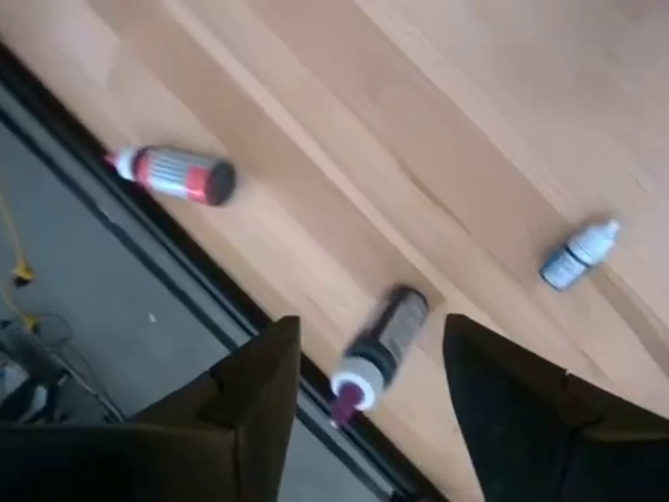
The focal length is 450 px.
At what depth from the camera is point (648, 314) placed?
0.255 metres

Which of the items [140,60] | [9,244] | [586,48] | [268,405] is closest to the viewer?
[268,405]

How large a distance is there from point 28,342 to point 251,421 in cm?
302.9

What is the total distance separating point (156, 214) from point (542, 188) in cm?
31.2

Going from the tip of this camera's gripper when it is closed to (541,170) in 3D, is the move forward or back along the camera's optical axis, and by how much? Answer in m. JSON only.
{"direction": "forward", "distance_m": 0.142}

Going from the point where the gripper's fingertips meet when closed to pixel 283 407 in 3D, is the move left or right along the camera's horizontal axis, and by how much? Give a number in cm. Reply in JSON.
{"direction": "left", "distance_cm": 2.0}

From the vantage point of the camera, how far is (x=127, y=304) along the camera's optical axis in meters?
1.993

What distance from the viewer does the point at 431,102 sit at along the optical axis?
26.4cm

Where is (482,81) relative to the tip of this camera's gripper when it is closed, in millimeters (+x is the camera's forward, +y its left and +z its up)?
(138, -71, 113)

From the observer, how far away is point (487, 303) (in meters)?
0.299

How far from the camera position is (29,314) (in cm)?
248.2

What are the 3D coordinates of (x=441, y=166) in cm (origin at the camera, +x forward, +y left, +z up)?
(27.7, -6.5, 5.2)

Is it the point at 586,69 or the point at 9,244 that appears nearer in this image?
the point at 586,69

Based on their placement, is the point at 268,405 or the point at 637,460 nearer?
the point at 637,460

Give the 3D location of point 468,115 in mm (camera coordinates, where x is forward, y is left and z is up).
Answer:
(257, -77, 77)

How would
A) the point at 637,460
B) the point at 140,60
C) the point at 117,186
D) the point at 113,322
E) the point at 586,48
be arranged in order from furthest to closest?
the point at 113,322
the point at 117,186
the point at 140,60
the point at 586,48
the point at 637,460

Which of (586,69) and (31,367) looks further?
(31,367)

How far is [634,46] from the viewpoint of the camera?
211 millimetres

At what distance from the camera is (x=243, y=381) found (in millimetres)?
69

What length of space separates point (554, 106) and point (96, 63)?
34.9cm

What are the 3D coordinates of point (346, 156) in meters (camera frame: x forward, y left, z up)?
(0.303, -0.008, 0.063)

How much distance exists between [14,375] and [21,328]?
317 millimetres

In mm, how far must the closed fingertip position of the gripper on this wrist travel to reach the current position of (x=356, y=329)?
254

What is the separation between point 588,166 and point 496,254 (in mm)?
72

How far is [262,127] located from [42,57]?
0.776 feet

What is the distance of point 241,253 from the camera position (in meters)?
0.383

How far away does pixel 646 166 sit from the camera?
0.748 feet
